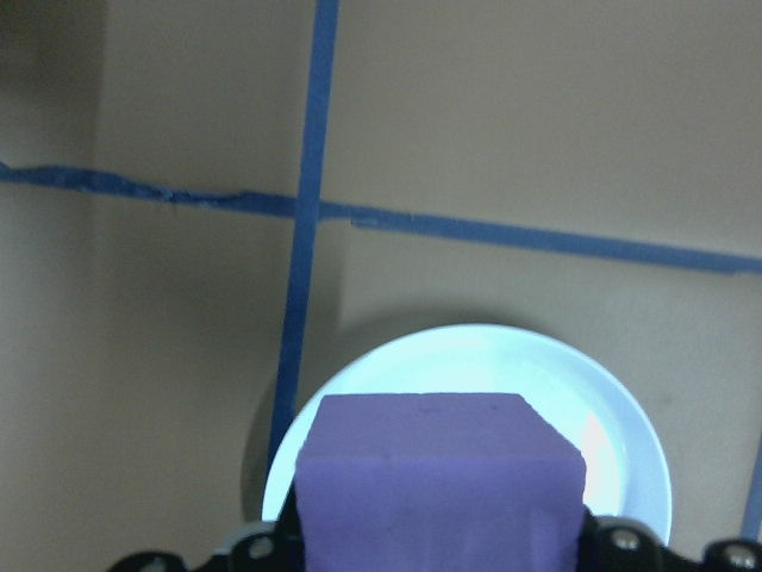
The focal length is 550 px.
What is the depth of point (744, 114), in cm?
25.9
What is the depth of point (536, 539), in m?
0.113
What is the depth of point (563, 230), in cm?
26.1
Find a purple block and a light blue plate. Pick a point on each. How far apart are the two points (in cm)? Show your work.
Purple block: at (430, 482), depth ≈ 11.3 cm
Light blue plate: at (467, 358), depth ≈ 26.0 cm
Gap in the image plane ≈ 3.0 cm
Depth gap = 26.0 - 11.3 = 14.7 cm
Straight-line distance = √(gap in the image plane² + depth gap²) = √(3.0² + 14.7²) = 15.0 cm
